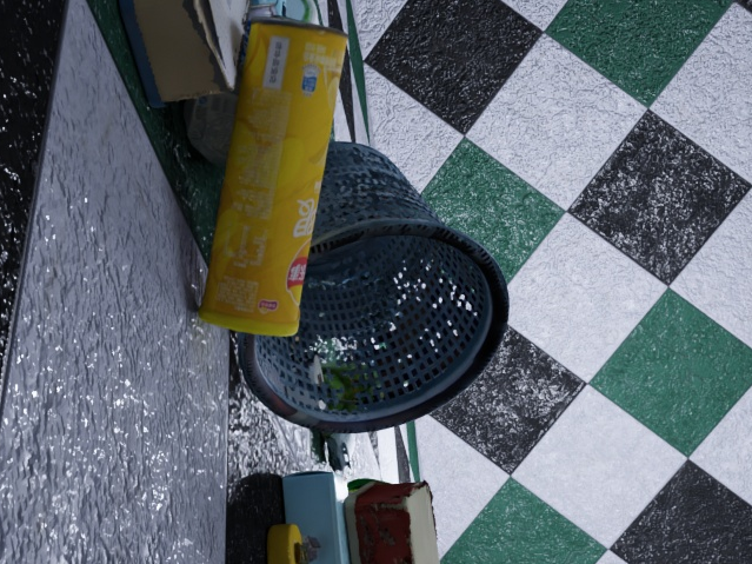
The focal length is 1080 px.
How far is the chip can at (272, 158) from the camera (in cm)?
75.0
